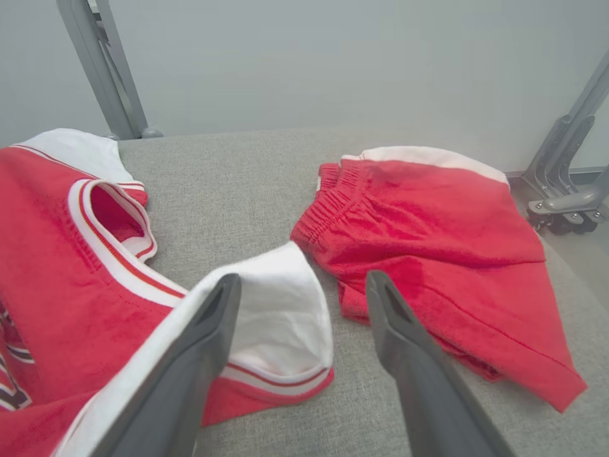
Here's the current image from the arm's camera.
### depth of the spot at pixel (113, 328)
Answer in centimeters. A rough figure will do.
Around 14 centimeters

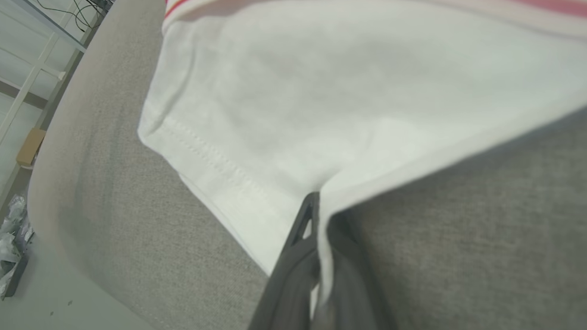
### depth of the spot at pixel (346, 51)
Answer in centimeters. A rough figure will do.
Around 8 centimeters

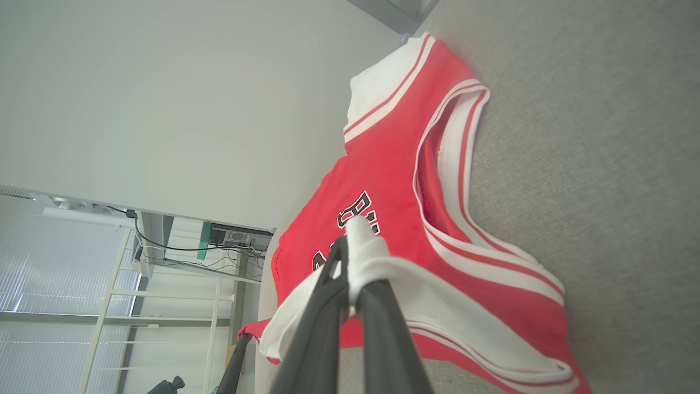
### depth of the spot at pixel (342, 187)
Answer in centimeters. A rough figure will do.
Around 30 centimeters

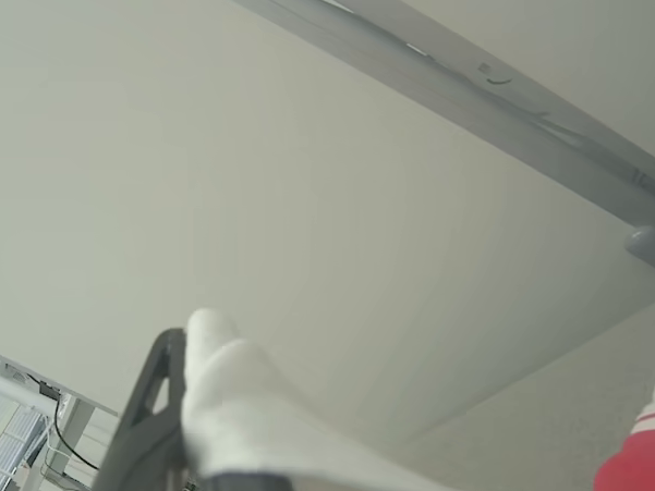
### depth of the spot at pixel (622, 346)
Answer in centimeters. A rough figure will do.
Around 47 centimeters

